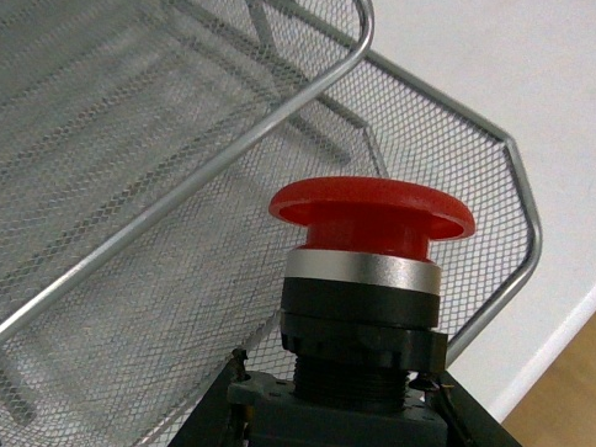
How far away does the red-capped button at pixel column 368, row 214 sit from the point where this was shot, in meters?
0.082 meters

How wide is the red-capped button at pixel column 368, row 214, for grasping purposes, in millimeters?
12 millimeters

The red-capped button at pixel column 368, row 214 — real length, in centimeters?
3.5 centimeters

